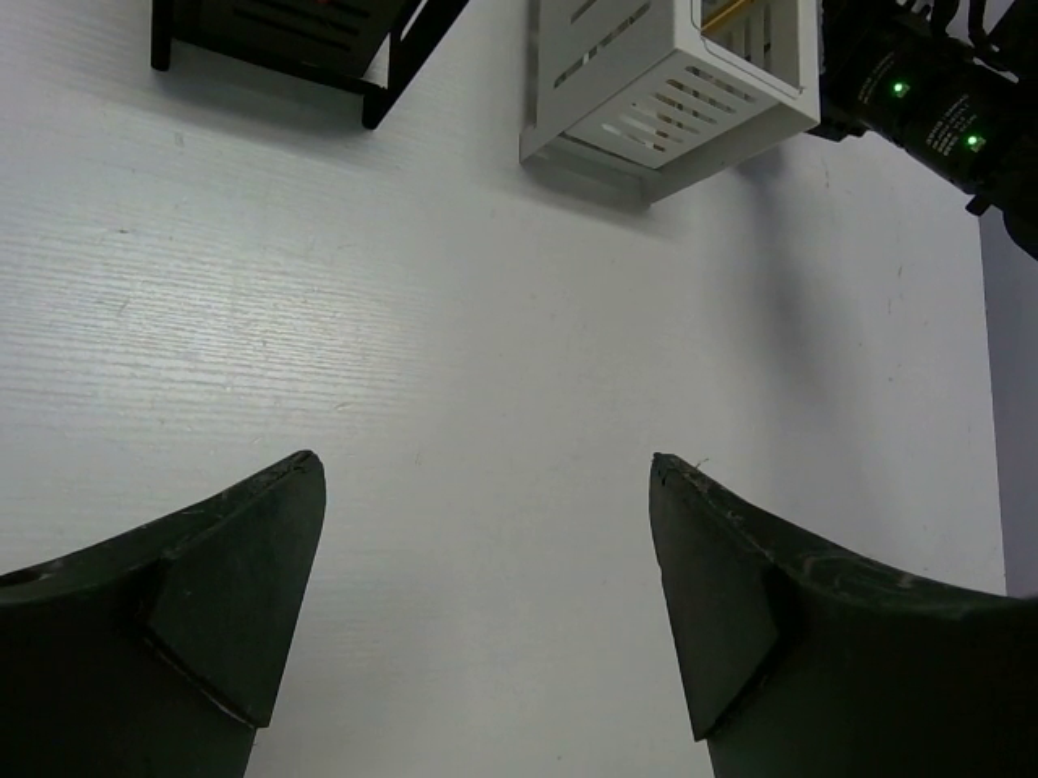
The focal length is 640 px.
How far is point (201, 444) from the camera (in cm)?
28.6
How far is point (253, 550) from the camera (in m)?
0.110
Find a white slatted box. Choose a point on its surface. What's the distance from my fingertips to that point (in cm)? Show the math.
Where the fingertips would meet: at (483, 466), depth ~ 14.9 cm
White slatted box: at (665, 101), depth ~ 33.1 cm
Forward = object depth - fingertip depth = 33.1 - 14.9 = 18.2 cm
Right of the fingertips ~ 8.9 cm
Down from the fingertips ~ -17.1 cm
Total distance = sqrt(forward**2 + right**2 + down**2) = sqrt(18.2**2 + 8.9**2 + (-17.1)**2) = 26.5 cm
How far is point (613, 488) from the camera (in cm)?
40.1
